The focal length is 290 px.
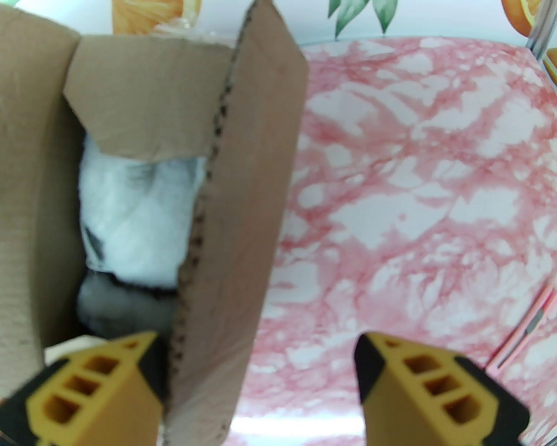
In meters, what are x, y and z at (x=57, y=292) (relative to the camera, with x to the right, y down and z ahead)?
(-0.134, 0.055, 0.147)

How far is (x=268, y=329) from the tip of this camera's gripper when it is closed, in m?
0.215

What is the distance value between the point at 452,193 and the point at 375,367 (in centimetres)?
27.5

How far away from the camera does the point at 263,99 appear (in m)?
0.102

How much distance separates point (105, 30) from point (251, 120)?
0.406m

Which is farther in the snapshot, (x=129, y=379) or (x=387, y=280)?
(x=387, y=280)

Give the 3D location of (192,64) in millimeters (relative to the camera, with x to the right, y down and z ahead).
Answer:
(-31, -65, 115)

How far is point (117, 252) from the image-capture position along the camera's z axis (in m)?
0.161

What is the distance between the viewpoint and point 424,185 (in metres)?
0.282

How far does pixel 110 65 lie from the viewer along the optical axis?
0.117 meters

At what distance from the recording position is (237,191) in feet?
0.310

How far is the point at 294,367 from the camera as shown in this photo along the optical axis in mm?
271

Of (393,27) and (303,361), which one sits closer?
(303,361)

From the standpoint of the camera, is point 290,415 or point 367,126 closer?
point 290,415

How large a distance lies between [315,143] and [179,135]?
9.32 inches

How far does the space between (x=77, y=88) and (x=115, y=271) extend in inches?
4.58

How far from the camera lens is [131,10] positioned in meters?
0.301

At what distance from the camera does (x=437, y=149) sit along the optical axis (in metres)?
0.287

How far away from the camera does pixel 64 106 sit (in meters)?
0.121

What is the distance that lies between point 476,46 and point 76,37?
0.519 metres

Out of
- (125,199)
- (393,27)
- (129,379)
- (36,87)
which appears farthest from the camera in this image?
(393,27)

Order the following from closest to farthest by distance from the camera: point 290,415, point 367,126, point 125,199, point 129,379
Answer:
point 129,379 → point 125,199 → point 290,415 → point 367,126

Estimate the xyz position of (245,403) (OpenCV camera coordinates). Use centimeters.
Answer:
(-1.7, 22.0, 27.2)

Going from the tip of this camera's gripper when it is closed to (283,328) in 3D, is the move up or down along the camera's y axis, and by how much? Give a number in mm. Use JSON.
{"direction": "down", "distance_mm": 76}

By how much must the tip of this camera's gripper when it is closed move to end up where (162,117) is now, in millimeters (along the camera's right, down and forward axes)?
(-47, -90, 31)

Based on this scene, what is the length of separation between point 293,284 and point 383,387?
232 mm

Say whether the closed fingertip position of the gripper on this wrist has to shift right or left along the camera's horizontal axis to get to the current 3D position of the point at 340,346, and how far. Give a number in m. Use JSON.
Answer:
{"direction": "right", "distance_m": 0.079}
